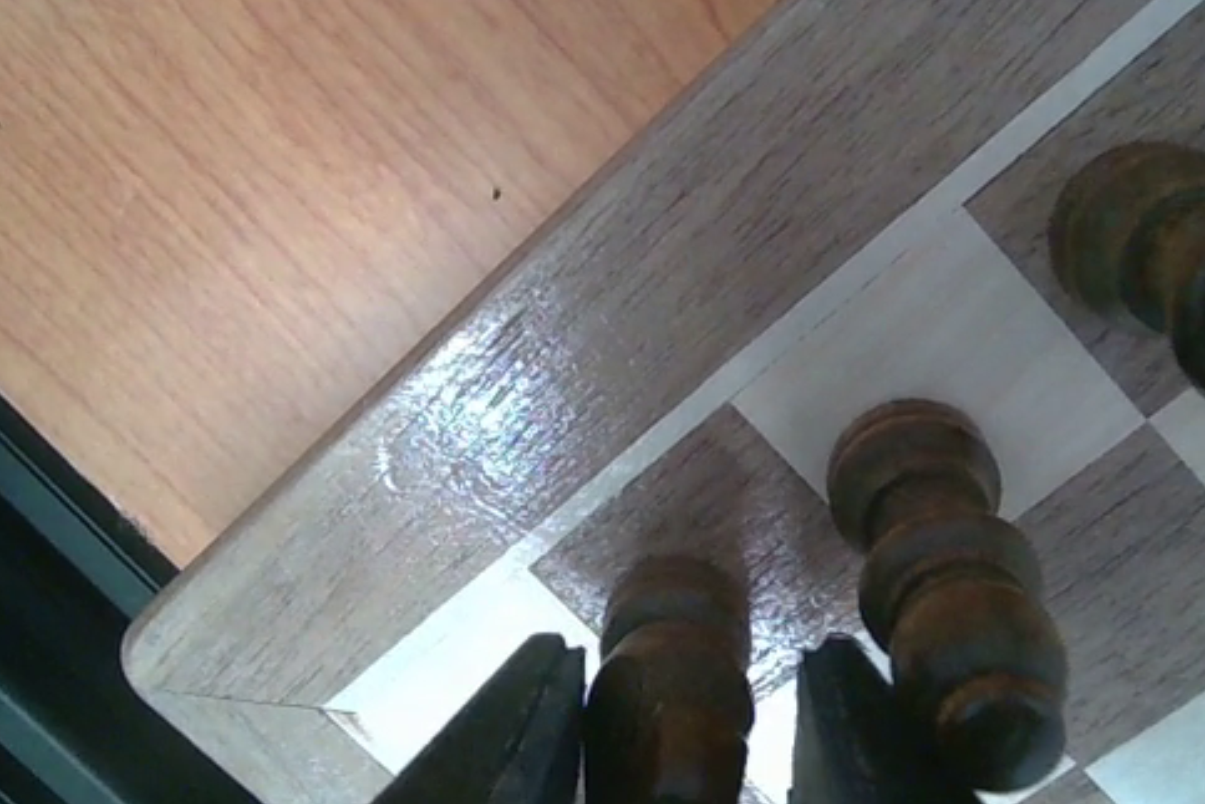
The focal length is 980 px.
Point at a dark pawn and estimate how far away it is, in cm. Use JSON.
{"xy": [949, 588], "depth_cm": 7.2}
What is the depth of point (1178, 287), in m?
0.067
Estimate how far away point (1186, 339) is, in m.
0.067
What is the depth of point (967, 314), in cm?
9.7
